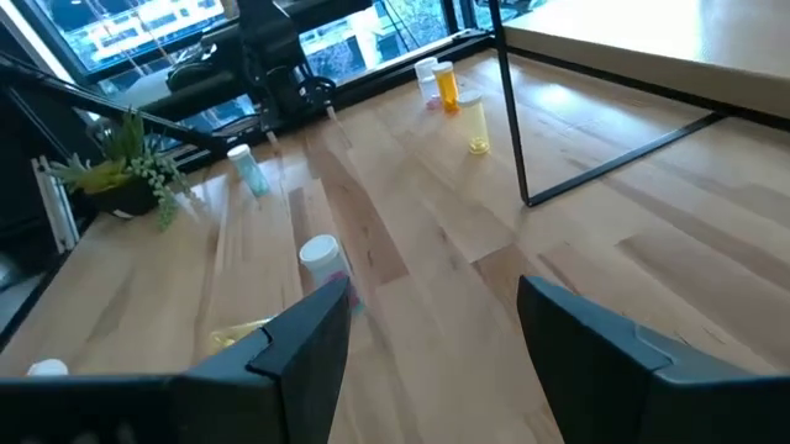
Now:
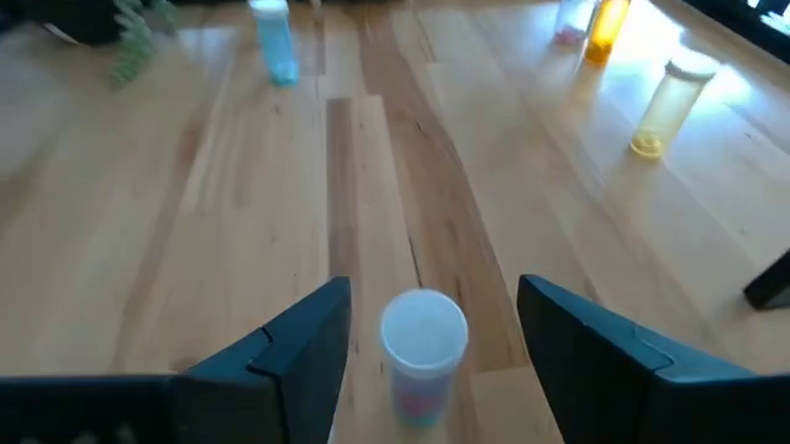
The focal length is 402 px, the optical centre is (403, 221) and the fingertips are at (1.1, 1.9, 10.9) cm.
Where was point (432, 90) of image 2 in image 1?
[351, 164]
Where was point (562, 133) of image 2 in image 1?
[428, 160]
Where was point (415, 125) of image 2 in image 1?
[342, 187]
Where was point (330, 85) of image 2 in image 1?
[289, 184]
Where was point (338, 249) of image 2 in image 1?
[304, 265]
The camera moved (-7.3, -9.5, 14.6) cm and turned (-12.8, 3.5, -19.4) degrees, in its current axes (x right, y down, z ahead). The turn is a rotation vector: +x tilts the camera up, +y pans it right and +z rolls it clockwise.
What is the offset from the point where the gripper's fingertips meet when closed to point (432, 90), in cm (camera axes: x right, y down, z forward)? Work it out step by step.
Match in image 1: (351, 164)
Lens distortion: small
Without the rotation = (351, 164) rotated by (12.8, -3.5, 19.4) degrees = (361, 49)
Shift in x = 361 - 432 = -71 px
Pixels from centre = 361 - 403 = -42 px
Depth = (focal length * move right - pixels from centre * move ahead) / shift = (402 * (-7.3) - (-42) * 14.6) / (-71) = (-2934.6 - (-613.2)) / (-71) = -2321.4 / (-71) = 32.7 cm
Right of the camera = (x - centre x) * depth / focal length = (432 - 403) * 32.7 / 402 = 2.4 cm
Down from the camera = (y - centre y) * depth / focal length = (90 - 221) * 32.7 / 402 = -10.7 cm
Offset = (right, down, depth) - fingertips = (2.4, -10.7, 32.7) - (1.1, 1.9, 10.9) = (1.3, -12.6, 21.8) cm
Would the fingertips close on that exact spot? no
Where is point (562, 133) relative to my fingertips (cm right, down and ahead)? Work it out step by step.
Match in image 1: (428, 160)
Lens distortion: small
Without the rotation = (428, 160) rotated by (12.8, -3.5, 19.4) degrees = (440, 74)
Shift in x = 440 - 562 = -122 px
Pixels from centre = 440 - 403 = 37 px
Depth = (focal length * move right - pixels from centre * move ahead) / shift = (402 * (-7.3) - 37 * 14.6) / (-122) = (-2934.6 - 540.2) / (-122) = -3474.8 / (-122) = 28.5 cm
Right of the camera = (x - centre x) * depth / focal length = (562 - 403) * 28.5 / 402 = 11.3 cm
Down from the camera = (y - centre y) * depth / focal length = (133 - 221) * 28.5 / 402 = -6.2 cm
Offset = (right, down, depth) - fingertips = (11.3, -6.2, 28.5) - (1.1, 1.9, 10.9) = (10.2, -8.1, 17.6) cm
Would the fingertips close on that exact spot? no
